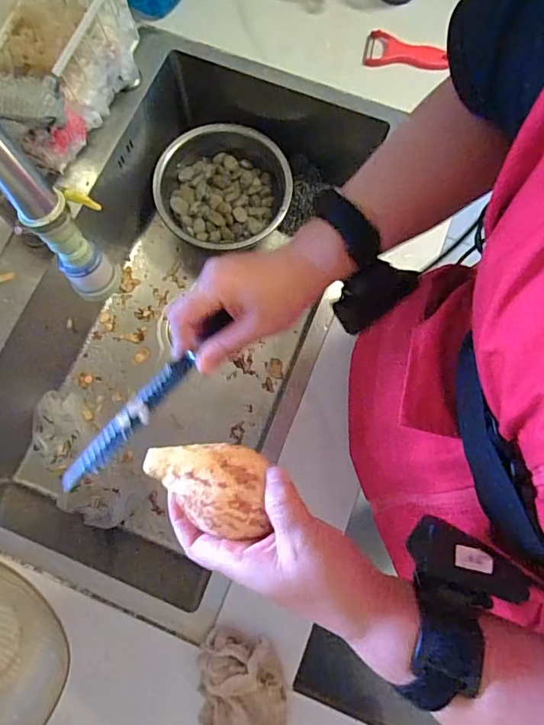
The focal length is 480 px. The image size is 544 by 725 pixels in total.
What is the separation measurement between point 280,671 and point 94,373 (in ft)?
1.67

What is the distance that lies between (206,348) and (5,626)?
1.405ft

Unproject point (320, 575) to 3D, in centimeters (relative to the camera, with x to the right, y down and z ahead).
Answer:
(2.7, 12.0, 28.1)

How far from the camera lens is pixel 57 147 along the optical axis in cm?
58.7

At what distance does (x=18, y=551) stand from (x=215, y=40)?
2.473ft

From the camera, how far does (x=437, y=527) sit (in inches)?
12.20

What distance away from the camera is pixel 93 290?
413 millimetres

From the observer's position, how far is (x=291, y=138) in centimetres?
79.1

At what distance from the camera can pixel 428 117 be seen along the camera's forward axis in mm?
356

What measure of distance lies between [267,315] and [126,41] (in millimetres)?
499

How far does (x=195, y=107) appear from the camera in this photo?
767 millimetres

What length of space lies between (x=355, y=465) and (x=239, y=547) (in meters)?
0.32

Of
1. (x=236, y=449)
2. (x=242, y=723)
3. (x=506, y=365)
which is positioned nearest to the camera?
(x=506, y=365)

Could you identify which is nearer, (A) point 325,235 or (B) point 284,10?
(A) point 325,235

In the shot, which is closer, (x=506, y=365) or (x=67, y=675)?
(x=506, y=365)

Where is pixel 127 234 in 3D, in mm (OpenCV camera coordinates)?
(-250, -222, 819)

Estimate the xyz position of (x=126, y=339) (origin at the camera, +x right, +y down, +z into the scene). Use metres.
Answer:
(-0.247, -0.040, 0.812)

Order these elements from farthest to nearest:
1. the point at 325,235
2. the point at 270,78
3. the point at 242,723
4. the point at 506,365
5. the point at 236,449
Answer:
the point at 270,78
the point at 242,723
the point at 325,235
the point at 236,449
the point at 506,365

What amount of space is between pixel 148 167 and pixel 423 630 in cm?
72.8

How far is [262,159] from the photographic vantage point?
0.83 meters

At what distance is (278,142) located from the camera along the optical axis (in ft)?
2.61

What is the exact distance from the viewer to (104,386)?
2.603 feet
